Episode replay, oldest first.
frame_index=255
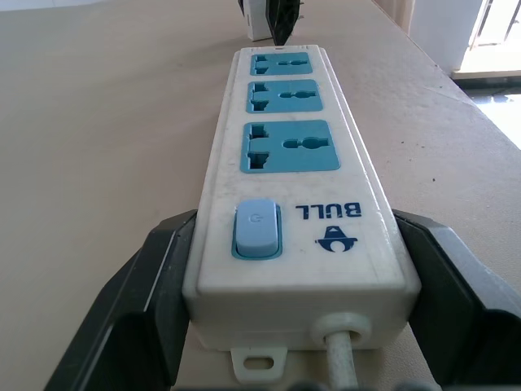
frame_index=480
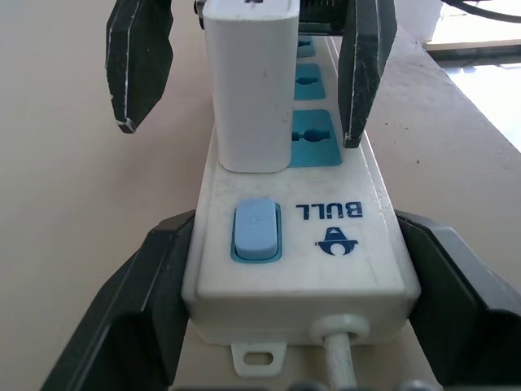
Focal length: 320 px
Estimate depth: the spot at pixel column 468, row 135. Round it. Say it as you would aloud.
seventeen centimetres
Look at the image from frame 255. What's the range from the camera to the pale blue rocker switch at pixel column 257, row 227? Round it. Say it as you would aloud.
eight centimetres
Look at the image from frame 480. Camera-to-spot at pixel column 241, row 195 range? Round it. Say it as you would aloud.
ten centimetres
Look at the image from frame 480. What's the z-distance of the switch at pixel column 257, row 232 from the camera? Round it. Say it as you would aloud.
nine centimetres
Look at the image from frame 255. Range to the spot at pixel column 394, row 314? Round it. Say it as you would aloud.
eight centimetres
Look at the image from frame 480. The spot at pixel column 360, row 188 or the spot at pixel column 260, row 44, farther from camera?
the spot at pixel column 360, row 188
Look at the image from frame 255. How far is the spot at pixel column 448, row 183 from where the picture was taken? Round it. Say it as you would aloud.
fifteen centimetres
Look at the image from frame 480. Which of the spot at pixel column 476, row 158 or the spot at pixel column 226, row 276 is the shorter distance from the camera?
the spot at pixel column 226, row 276
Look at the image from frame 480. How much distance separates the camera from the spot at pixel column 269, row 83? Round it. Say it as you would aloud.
eight centimetres
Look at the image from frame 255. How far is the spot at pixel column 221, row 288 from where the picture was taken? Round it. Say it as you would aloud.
seven centimetres
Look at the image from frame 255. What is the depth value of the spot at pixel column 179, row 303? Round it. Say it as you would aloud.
seven centimetres
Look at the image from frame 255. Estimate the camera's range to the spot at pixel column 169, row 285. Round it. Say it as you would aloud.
seven centimetres
